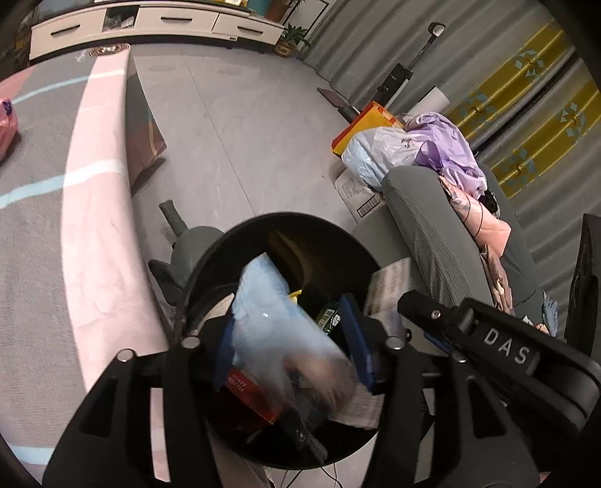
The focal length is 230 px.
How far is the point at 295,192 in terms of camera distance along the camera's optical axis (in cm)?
87.1

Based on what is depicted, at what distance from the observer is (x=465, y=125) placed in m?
1.114

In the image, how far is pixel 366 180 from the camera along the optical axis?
855 millimetres

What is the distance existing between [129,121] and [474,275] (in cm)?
92.8

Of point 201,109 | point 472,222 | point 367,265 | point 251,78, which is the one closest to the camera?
point 367,265

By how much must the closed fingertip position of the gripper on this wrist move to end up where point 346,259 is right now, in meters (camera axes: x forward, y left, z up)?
(0.118, -0.061, 0.016)

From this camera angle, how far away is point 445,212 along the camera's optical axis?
52.5 cm

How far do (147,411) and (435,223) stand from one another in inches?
23.95

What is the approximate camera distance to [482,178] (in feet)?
2.073

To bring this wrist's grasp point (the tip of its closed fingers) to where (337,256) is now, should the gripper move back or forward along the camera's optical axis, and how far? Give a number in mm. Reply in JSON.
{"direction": "forward", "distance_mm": 121}

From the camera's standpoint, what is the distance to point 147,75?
79.0cm

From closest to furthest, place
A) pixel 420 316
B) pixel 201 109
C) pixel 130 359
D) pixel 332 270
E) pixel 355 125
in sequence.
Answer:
pixel 130 359 < pixel 420 316 < pixel 332 270 < pixel 201 109 < pixel 355 125

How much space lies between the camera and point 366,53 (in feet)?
4.793

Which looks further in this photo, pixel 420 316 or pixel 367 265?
pixel 367 265

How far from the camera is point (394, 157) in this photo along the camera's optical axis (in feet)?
2.473

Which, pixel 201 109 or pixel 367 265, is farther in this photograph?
pixel 201 109

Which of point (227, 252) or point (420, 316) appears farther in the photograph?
point (227, 252)

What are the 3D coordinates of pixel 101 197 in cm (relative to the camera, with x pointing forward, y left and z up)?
(13.3, 14.8, 3.5)

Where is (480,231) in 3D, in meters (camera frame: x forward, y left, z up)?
(0.555, -0.605, 0.036)

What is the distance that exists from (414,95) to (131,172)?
6.100 feet

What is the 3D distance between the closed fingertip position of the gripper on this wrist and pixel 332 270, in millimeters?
144

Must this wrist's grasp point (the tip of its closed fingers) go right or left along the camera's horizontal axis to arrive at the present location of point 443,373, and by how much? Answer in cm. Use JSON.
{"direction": "right", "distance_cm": 5.6}

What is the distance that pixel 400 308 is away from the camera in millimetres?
133

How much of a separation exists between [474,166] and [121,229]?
1.136 meters

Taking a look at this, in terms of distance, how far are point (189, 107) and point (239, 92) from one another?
367 mm

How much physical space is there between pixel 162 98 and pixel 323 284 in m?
1.053

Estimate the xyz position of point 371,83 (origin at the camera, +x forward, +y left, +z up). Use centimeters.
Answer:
(156.7, -69.2, 137.7)
